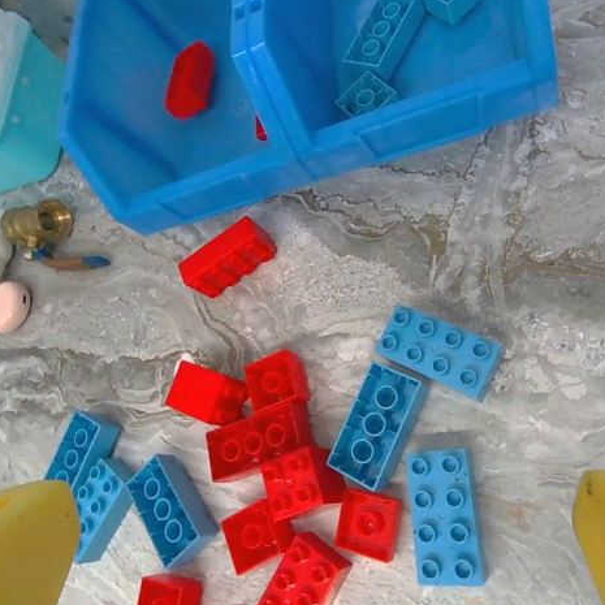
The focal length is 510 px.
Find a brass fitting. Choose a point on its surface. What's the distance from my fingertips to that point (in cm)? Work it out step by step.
Where the fingertips would meet: at (326, 499), depth ~ 9.3 cm
Brass fitting: at (46, 223), depth ~ 47.5 cm
Ahead = object depth - fingertip depth = 47.5 - 9.3 = 38.2 cm
Right of the fingertips ~ -25.9 cm
Down from the fingertips ~ -11.5 cm
Distance = sqrt(ahead**2 + right**2 + down**2) = sqrt(38.2**2 + (-25.9)**2 + (-11.5)**2) = 47.6 cm
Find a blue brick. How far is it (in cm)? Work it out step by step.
Pixel: (441, 483)
Edge pixels: (412, 522), (477, 515)
Size in the image = sqrt((477 - 412)**2 + (522 - 515)**2) = 65 px
Real size ~ 3.3 cm
Distance = focal length * real size / size in the image = 510 * 3.3 / 65 = 25.9 cm
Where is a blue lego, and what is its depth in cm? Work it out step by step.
Pixel: (366, 453)
Edge pixels: (353, 480), (402, 374)
Size in the image = sqrt((402 - 353)**2 + (480 - 374)**2) = 117 px
Real size ~ 6.5 cm
Distance = focal length * real size / size in the image = 510 * 6.5 / 117 = 28.3 cm
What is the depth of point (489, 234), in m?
0.308
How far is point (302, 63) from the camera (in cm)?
32.7
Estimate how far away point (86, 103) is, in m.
0.357
